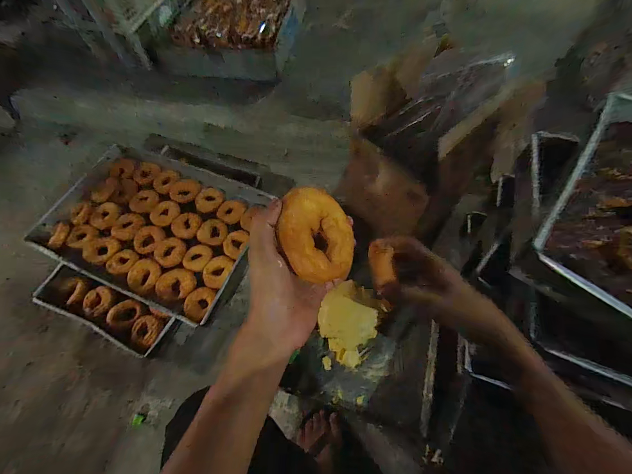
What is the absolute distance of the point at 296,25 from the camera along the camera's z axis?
3.852 feet

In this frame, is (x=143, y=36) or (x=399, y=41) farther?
(x=399, y=41)

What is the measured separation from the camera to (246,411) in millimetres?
248

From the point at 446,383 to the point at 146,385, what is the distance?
2.443ft

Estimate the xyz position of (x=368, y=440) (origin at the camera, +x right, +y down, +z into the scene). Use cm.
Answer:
(12.1, 46.7, 64.7)

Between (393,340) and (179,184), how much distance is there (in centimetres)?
82.3

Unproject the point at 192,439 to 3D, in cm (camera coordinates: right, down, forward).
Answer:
(-10.1, 16.6, 23.1)

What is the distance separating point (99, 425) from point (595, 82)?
6.048 ft

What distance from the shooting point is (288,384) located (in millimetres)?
689

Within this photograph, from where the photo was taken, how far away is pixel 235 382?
0.239 meters

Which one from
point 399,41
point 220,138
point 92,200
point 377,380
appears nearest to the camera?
point 377,380

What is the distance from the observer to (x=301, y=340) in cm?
26.3

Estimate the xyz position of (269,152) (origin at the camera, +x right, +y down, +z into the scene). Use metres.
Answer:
(-0.173, -0.317, 1.055)

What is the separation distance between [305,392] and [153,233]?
0.629 m

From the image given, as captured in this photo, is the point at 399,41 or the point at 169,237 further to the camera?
the point at 399,41

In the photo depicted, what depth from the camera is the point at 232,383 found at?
0.238 m

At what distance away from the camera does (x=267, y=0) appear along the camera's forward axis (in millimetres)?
1180

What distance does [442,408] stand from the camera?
24.06 inches

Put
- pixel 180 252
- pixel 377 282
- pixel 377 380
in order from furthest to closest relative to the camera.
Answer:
pixel 180 252
pixel 377 380
pixel 377 282

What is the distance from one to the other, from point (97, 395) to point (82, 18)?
1.341m

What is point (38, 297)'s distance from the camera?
31.35 inches

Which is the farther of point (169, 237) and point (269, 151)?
point (269, 151)

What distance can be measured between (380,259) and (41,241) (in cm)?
98.5
